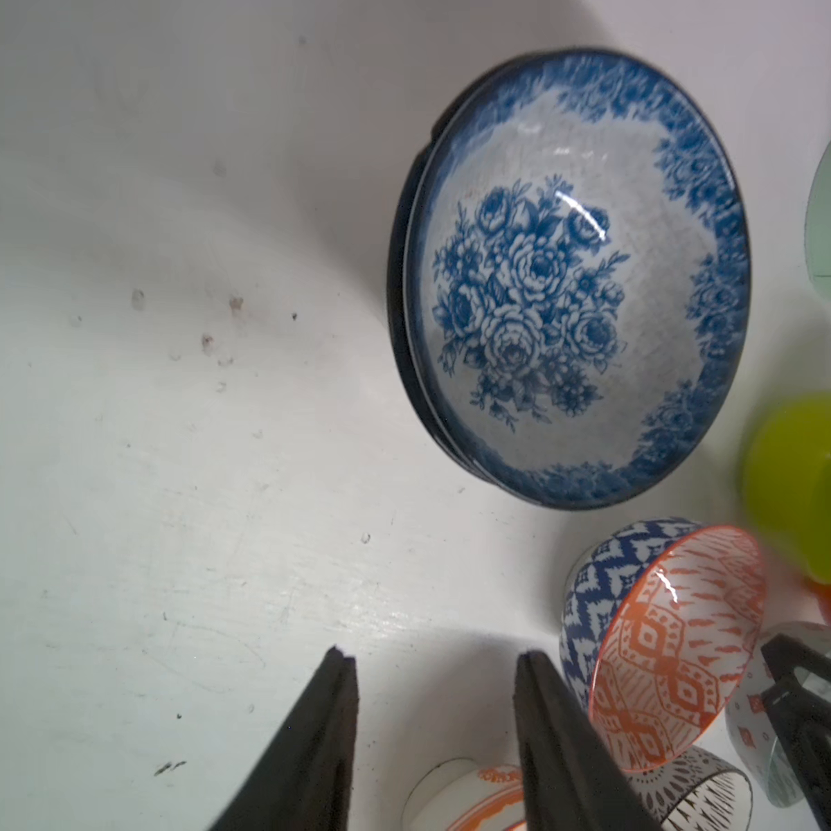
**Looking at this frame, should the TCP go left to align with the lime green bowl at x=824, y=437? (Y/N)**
N

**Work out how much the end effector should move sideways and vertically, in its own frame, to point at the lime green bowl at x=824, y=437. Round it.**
0.21 m right and 0.04 m down.

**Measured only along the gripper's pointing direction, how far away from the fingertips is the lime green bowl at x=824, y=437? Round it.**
Approximately 0.15 m.

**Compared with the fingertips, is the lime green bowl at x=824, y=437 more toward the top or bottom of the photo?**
Top.

